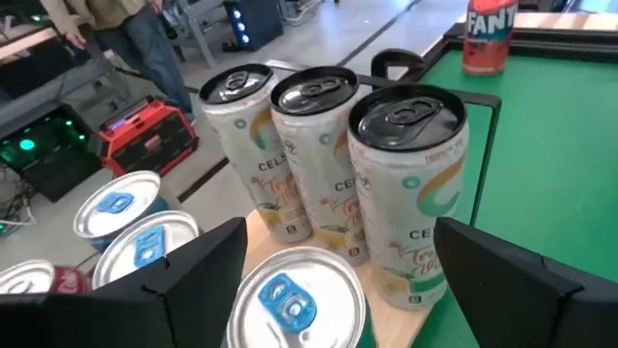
To slide the black-topped can near (314, 97) away from the red Coca-Cola can near (33, 276), which way do I push it, left or right, from the camera's view?
(A) left
(B) right
Answer:
(B)
Sweeping across the picture rightward, which of the black-topped can near (314, 97) or the red Coca-Cola can near (33, 276) gets touched first?
(A) the red Coca-Cola can
(B) the black-topped can
Answer:
(A)
